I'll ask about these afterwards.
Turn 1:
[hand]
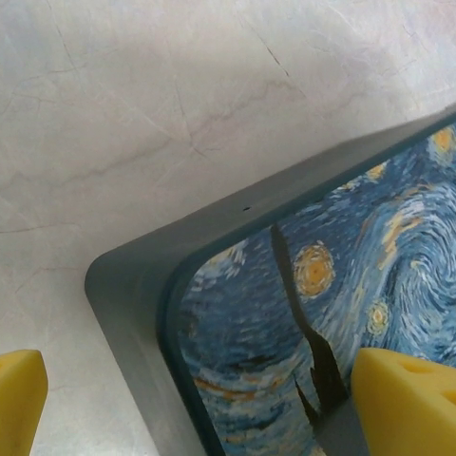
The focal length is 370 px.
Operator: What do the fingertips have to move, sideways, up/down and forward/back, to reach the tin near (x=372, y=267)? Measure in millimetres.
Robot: right 45 millimetres / up 21 millimetres / forward 14 millimetres
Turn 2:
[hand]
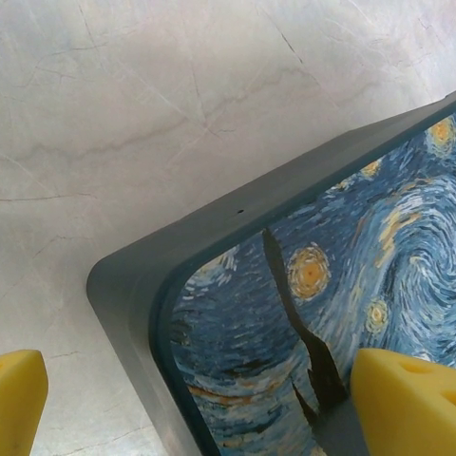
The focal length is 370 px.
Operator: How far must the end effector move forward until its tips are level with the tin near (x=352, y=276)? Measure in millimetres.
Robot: ~11 millimetres
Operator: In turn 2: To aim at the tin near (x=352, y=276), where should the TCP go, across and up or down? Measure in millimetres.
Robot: right 39 millimetres / up 21 millimetres
